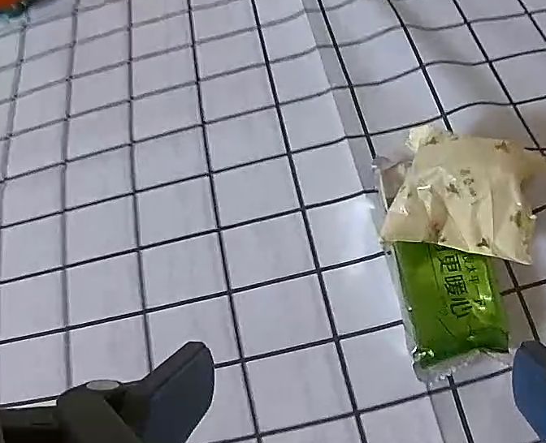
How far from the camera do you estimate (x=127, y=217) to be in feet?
1.153

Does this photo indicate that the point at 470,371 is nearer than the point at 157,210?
Yes

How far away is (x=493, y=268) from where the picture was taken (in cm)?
29.8

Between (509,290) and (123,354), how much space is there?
0.662ft

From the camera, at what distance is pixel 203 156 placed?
0.363 meters

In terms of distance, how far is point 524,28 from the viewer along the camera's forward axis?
0.379 m

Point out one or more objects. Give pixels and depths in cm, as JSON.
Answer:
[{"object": "green packet", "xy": [458, 308], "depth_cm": 27.1}, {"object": "cream packet", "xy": [465, 195], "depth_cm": 25.6}]

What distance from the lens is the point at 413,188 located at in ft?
0.875

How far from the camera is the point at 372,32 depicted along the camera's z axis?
1.287ft

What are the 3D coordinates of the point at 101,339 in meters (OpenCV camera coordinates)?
(-0.093, 0.063, 0.315)

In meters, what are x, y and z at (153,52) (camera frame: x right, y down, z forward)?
(-0.088, -0.119, 0.419)

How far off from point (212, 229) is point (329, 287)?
7.4 cm

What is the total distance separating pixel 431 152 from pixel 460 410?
121 mm

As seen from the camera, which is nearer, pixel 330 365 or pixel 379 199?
pixel 330 365

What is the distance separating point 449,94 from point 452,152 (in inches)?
4.18

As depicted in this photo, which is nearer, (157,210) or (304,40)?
(157,210)

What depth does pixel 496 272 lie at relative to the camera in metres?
0.296

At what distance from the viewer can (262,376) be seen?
29.2 cm
